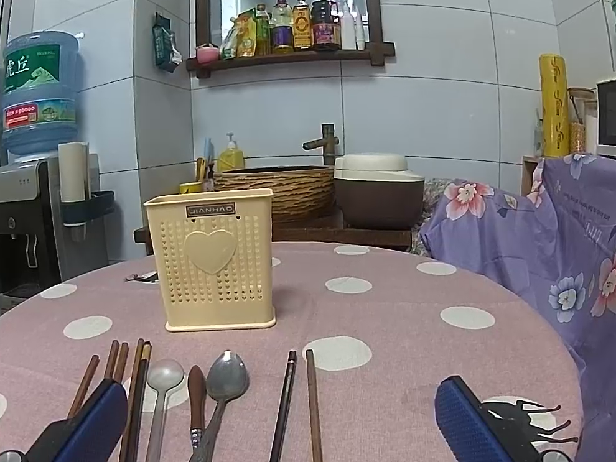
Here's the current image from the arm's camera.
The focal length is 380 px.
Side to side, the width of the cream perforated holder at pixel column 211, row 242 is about 5 inches.
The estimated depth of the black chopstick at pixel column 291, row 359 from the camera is 15 inches.
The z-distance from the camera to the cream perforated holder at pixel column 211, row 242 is 16 inches.
